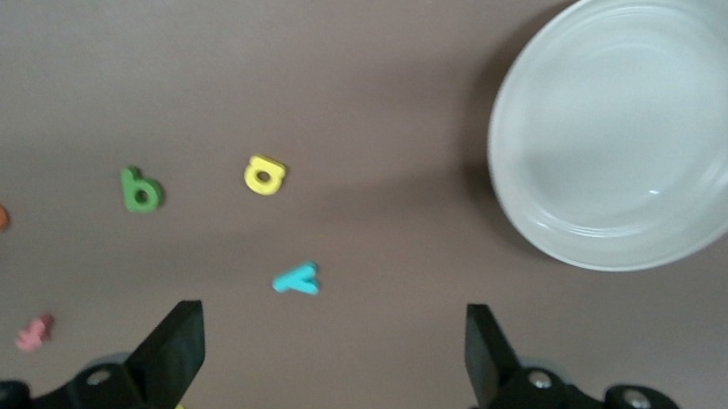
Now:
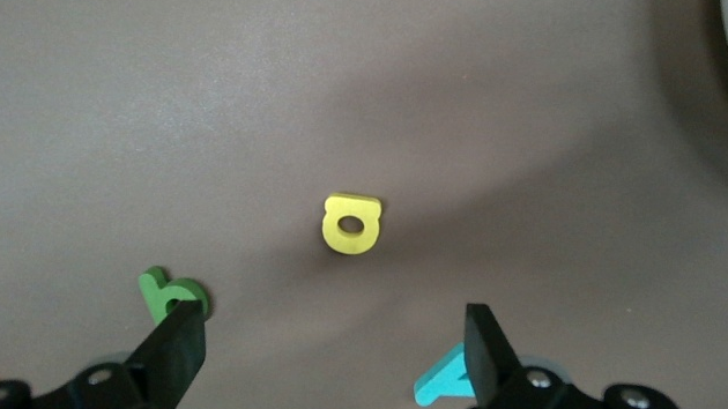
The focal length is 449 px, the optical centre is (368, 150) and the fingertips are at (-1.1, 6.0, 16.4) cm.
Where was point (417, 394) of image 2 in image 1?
[275, 283]
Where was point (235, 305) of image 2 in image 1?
[179, 204]
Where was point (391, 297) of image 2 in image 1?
[276, 225]
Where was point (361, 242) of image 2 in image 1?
[267, 188]
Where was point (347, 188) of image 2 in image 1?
[267, 153]
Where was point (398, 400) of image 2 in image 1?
[263, 284]
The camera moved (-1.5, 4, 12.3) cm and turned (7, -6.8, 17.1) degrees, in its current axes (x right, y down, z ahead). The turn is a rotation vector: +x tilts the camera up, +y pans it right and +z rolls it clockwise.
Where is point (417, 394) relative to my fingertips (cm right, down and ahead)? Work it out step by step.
Same point in image 1: (275, 283)
Lens distortion: small
Without the rotation = (275, 283) rotated by (-7, 6.8, -17.1) degrees = (378, 357)
Shift in x = 378 - 417 = -39 px
Pixels from centre = 378 - 368 = 10 px
Depth = (focal length × move right - pixels from centre × move ahead) / shift = (449 × (-1.5) - 10 × 12.3) / (-39) = (-673.5 - 123) / (-39) = -796.5 / (-39) = 20.4 cm
Right of the camera = (x - centre x) × depth / focal length = (417 - 368) × 20.4 / 449 = 2.2 cm
Down from the camera = (y - centre y) × depth / focal length = (394 - 150) × 20.4 / 449 = 11.1 cm
From the fingertips = (right, down, depth) - fingertips = (2.2, 11.1, 20.4) - (-1.1, 6.0, 16.4) = (3.3, 5.1, 4.0) cm
Would the fingertips close on that exact spot? no
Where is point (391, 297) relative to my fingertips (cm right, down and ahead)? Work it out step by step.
Same point in image 1: (276, 225)
Lens distortion: small
Without the rotation = (276, 225) rotated by (-7, 6.8, -17.1) degrees = (362, 297)
Shift in x = 362 - 391 = -29 px
Pixels from centre = 362 - 368 = -6 px
Depth = (focal length × move right - pixels from centre × move ahead) / shift = (449 × (-1.5) - (-6) × 12.3) / (-29) = (-673.5 - (-73.8)) / (-29) = -599.7 / (-29) = 20.7 cm
Right of the camera = (x - centre x) × depth / focal length = (391 - 368) × 20.7 / 449 = 1.1 cm
Down from the camera = (y - centre y) × depth / focal length = (297 - 150) × 20.7 / 449 = 6.8 cm
From the fingertips = (right, down, depth) - fingertips = (1.1, 6.8, 20.7) - (-1.1, 6.0, 16.4) = (2.2, 0.8, 4.3) cm
Would the fingertips close on that exact spot? no
